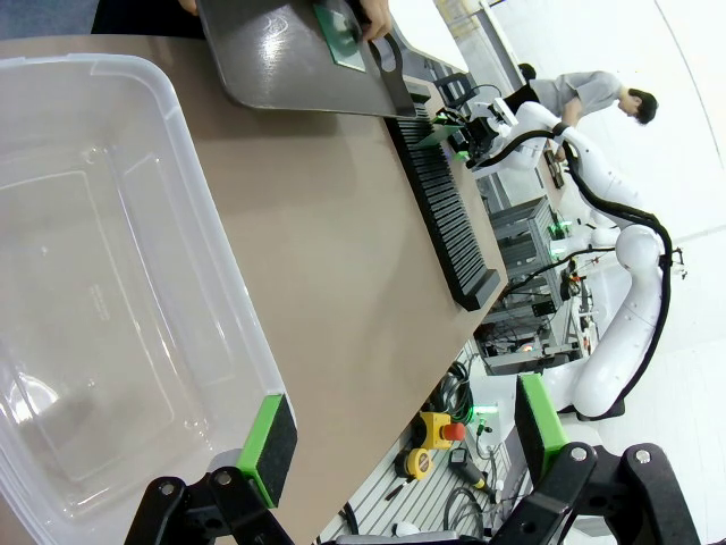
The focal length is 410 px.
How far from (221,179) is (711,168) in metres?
4.03

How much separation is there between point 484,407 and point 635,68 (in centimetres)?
333.7

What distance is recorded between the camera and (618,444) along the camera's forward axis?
9.841ft

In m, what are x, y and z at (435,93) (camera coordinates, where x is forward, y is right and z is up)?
(0.968, 0.184, 0.471)

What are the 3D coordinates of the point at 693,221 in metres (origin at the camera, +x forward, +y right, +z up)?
(2.881, 3.033, 0.519)

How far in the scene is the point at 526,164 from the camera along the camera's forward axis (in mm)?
950

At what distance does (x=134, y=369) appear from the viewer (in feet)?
0.99

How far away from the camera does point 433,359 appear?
27.15 inches

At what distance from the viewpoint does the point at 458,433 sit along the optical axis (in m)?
0.79

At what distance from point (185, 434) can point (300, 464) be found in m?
0.14

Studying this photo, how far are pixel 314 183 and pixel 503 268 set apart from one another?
69.9 cm

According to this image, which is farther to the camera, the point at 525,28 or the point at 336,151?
the point at 525,28

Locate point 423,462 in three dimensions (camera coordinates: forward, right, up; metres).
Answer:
(0.770, 0.123, -0.372)

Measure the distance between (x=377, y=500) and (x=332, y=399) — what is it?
33.8 cm

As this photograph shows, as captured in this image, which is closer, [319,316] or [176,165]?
[176,165]

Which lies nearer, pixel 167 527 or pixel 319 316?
pixel 167 527

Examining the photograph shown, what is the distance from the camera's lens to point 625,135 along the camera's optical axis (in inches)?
115.25

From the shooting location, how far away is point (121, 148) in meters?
0.31

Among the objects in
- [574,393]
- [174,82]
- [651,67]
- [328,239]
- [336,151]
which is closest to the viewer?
[174,82]

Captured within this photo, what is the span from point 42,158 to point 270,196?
268mm

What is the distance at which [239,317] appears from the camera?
0.29 meters

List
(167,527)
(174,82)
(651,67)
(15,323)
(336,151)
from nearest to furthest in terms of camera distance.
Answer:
(167,527) < (15,323) < (174,82) < (336,151) < (651,67)

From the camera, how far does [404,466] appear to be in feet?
2.48
